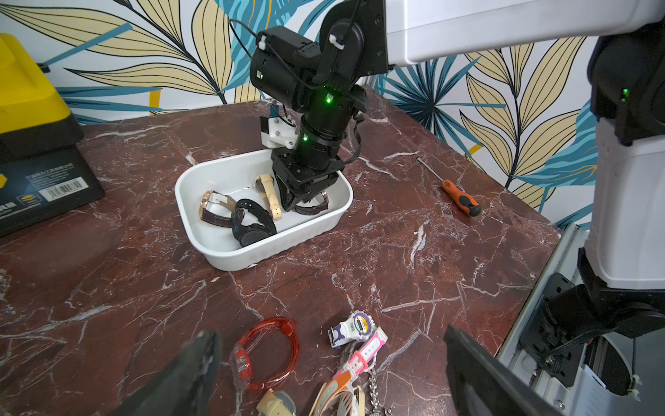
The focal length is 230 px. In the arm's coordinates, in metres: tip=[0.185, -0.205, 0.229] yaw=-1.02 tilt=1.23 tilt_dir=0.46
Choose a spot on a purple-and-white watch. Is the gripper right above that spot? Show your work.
Purple-and-white watch: pixel (354, 327)
Spot straight below the gripper: (284, 399)
Gap right in the image ≈ 0.073 m
Gap up in the image ≈ 0.063 m
Image right, in the arm's axes = (cos(yaw), sin(yaw)) = (cos(-1.02), sin(-1.02)) = (0.523, -0.852)
Image up, in the arm's axes = (-sin(yaw), cos(yaw)) = (0.852, 0.523)
Move = gap right × image right + gap up × image up = 0.073 × (0.523, -0.852) + 0.063 × (0.852, 0.523) = (0.092, -0.029) m
New position = tip + move = (0.185, -0.205) + (0.092, -0.029) = (0.277, -0.234) m
Length of the move = √(0.092² + (-0.029)²) = 0.096 m
Lined up (within 0.02 m)? 0.096 ≥ 0.02, so no
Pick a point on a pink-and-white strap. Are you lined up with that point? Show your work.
Pink-and-white strap: pixel (365, 350)
Spot straight below the gripper: (284, 399)
Gap right in the image ≈ 0.085 m
Gap up in the image ≈ 0.041 m
Image right, in the arm's axes = (cos(yaw), sin(yaw)) = (cos(-1.02), sin(-1.02)) = (0.523, -0.852)
Image up, in the arm's axes = (-sin(yaw), cos(yaw)) = (0.852, 0.523)
Move = gap right × image right + gap up × image up = 0.085 × (0.523, -0.852) + 0.041 × (0.852, 0.523) = (0.079, -0.051) m
New position = tip + move = (0.185, -0.205) + (0.079, -0.051) = (0.264, -0.256) m
Length of the move = √(0.079² + (-0.051)²) = 0.094 m
Lined up (within 0.02 m)? 0.094 ≥ 0.02, so no
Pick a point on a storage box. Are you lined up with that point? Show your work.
Storage box: pixel (266, 248)
Spot straight below the gripper: (284, 399)
Gap right in the image ≈ -0.047 m
Gap up in the image ≈ 0.149 m
Image right, in the arm's axes = (cos(yaw), sin(yaw)) = (cos(-1.02), sin(-1.02)) = (0.523, -0.852)
Image up, in the arm's axes = (-sin(yaw), cos(yaw)) = (0.852, 0.523)
Move = gap right × image right + gap up × image up = -0.047 × (0.523, -0.852) + 0.149 × (0.852, 0.523) = (0.102, 0.118) m
New position = tip + move = (0.185, -0.205) + (0.102, 0.118) = (0.287, -0.087) m
Length of the move = √(0.102² + 0.118²) = 0.156 m
Lined up (within 0.02 m)? 0.156 ≥ 0.02, so no
